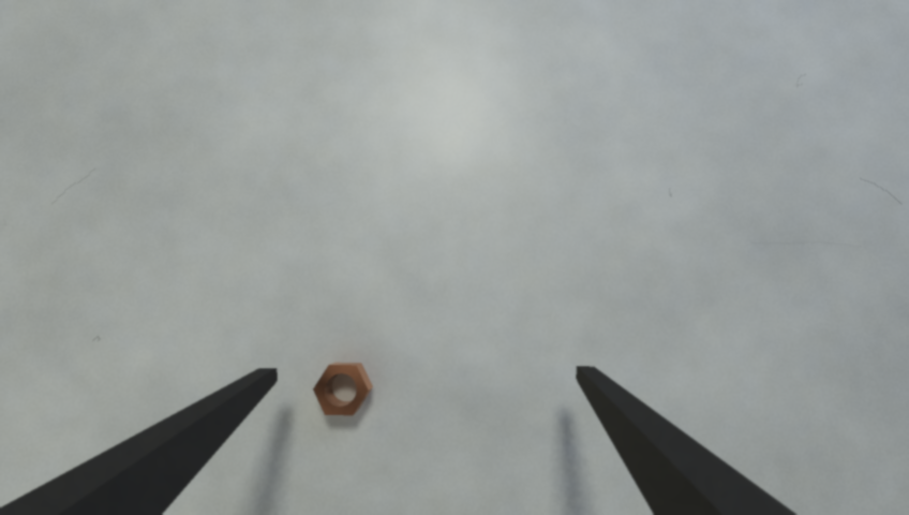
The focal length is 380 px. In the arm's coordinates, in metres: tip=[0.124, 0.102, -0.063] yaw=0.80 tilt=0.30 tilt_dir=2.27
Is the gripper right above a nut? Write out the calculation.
Nut: at (329, 396)
Spot straight below the gripper: (429, 365)
Offset right in the picture ≈ -0.033 m
Offset up in the picture ≈ -0.010 m
Picture right, in the arm's axes = (cos(yaw), sin(yaw)) = (cos(0.80), sin(0.80)) = (0.697, 0.717)
Picture up, in the arm's axes = (-sin(yaw), cos(yaw)) = (-0.717, 0.697)
Move = offset right · picture right + offset up · picture up = -0.033 · (0.697, 0.717) + (-0.010) · (-0.717, 0.697) = (-0.016, -0.031) m
New position = tip + move = (0.124, 0.102) + (-0.016, -0.031) = (0.108, 0.071) m
Length of the move = √((-0.016)² + (-0.031)²) = 0.035 m
Lined up (within 0.02 m)? 0.035 ≥ 0.02, so no
